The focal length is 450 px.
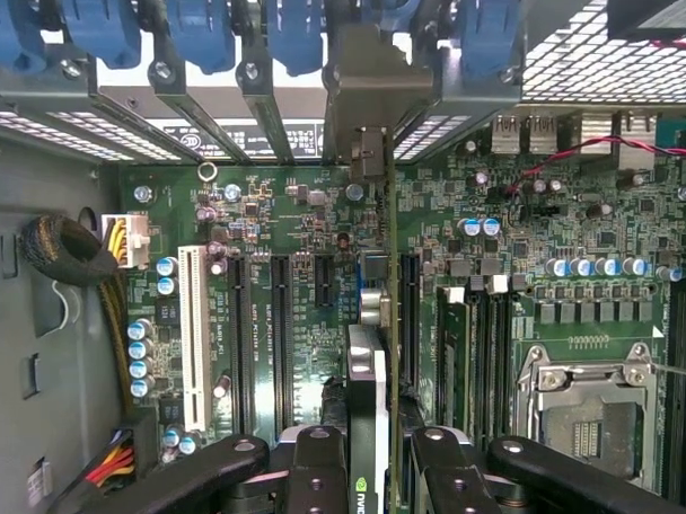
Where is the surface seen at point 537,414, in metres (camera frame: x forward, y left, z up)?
(0.224, -0.100, -0.081)

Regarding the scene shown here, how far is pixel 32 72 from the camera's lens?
3.92 inches

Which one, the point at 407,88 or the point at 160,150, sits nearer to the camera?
the point at 407,88

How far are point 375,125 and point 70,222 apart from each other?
0.404 ft

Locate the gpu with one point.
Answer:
(370, 374)

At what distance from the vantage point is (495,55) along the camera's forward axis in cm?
9.7

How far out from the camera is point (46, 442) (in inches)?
6.36

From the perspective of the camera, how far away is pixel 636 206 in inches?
8.82

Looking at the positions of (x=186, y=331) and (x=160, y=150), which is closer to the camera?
(x=160, y=150)

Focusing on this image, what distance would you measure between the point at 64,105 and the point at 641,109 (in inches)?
8.32

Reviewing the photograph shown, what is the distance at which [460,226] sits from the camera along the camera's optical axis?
0.709 feet

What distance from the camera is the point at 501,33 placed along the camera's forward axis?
0.304ft

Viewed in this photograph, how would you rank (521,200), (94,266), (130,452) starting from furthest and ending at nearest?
(521,200), (130,452), (94,266)

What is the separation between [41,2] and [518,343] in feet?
0.73

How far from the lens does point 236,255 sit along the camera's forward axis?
212 millimetres

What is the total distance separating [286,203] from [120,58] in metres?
0.12

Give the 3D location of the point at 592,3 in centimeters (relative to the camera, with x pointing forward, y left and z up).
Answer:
(10.2, -5.8, 5.8)

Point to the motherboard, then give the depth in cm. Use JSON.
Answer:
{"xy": [290, 200], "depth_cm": 21.4}

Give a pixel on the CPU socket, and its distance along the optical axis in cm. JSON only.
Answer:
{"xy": [579, 406], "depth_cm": 22.5}

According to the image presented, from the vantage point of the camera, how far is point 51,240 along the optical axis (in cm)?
14.8
